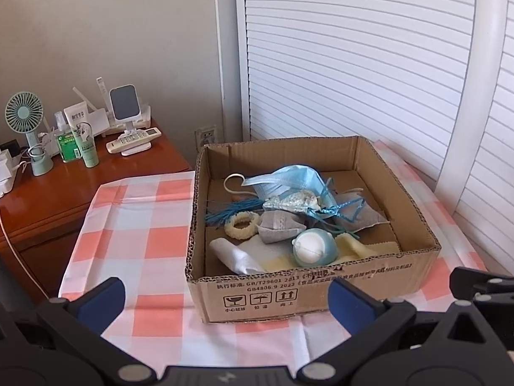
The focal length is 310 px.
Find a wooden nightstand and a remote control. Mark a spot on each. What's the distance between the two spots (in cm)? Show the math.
Wooden nightstand: pixel (44, 209), depth ≈ 58.1 cm
Remote control: pixel (140, 137), depth ≈ 72.6 cm
Gap across the image ≈ 24.6 cm
Depth gap = 72.6 − 58.1 = 14.5 cm
Straight-line distance = √(gap across the image² + depth gap²) = √(24.6² + 14.5²) = 28.6 cm
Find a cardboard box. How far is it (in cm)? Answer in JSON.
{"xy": [280, 294], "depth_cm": 28.0}
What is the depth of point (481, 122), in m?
0.328
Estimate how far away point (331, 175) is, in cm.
48.1
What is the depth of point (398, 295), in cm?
30.6
